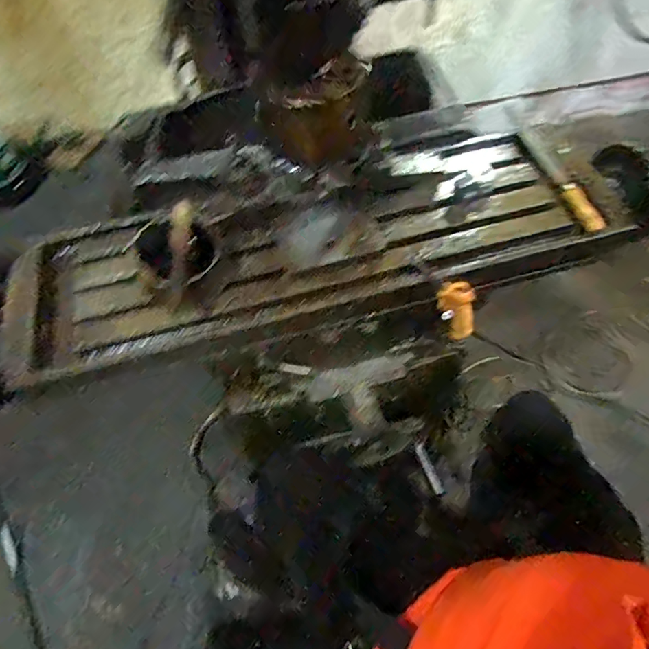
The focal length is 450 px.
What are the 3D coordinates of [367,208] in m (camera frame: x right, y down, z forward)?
(0.059, -0.159, 0.614)

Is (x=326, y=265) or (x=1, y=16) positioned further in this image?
(x=1, y=16)

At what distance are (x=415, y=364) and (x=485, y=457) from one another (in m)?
0.174

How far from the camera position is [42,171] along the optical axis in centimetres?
141.4

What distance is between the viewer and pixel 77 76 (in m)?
1.354

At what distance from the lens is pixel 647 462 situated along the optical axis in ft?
1.998

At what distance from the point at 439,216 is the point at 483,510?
16.84 inches

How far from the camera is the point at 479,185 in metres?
0.624

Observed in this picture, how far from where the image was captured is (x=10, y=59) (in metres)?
1.266

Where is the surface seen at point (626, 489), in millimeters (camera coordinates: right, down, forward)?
(420, 229, 617)

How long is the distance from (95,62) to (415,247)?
1.290m

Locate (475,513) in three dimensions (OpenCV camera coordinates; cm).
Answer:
(22.0, 27.5, 64.5)

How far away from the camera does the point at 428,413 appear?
0.689 m

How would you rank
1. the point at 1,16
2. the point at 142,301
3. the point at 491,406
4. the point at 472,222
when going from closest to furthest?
the point at 142,301, the point at 472,222, the point at 491,406, the point at 1,16

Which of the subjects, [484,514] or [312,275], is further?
[484,514]

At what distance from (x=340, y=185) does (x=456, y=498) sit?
47.6 centimetres

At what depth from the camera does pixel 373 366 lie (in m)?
0.693

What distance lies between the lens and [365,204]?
0.616m

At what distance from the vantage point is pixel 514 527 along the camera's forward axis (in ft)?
2.090

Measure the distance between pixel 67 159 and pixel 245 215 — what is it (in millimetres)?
1188

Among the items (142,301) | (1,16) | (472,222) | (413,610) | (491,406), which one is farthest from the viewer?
(1,16)

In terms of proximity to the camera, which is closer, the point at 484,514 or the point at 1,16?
the point at 484,514

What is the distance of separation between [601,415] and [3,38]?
167.2 centimetres
